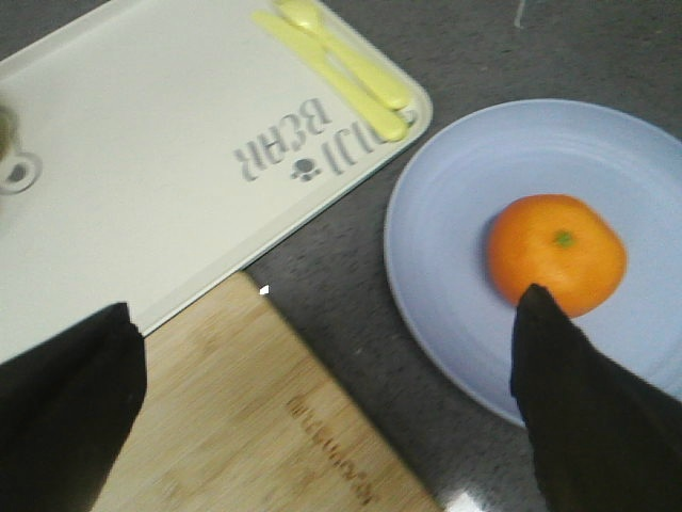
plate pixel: (458,204)
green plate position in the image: Not found.
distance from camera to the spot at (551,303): 0.097 metres.
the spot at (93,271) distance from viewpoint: 0.352 metres.
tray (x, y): (161,160)
